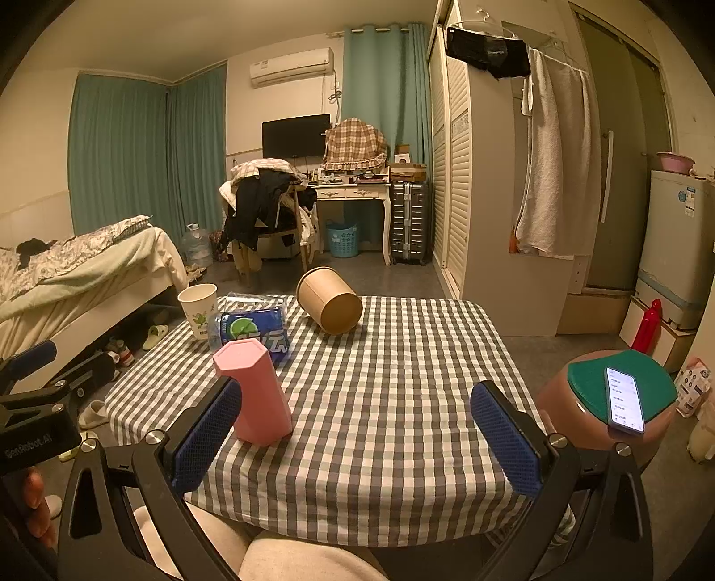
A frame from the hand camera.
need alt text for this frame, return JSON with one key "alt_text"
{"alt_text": "Two gripper jaws in front of a table with a checked cloth in a lived-in bedroom"}
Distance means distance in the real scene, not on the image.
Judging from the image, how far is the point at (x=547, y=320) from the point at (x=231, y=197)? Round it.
I get 200 cm.
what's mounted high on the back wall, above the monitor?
a white air conditioner
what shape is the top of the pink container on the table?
The top is hexagonal.
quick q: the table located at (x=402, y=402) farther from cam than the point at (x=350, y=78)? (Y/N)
N.
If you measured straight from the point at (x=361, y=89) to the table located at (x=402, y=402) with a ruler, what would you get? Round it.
280 cm or so.
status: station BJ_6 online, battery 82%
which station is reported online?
The station online is BJ_6.
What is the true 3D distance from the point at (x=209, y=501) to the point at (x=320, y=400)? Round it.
Roughly 17 cm in a straight line.
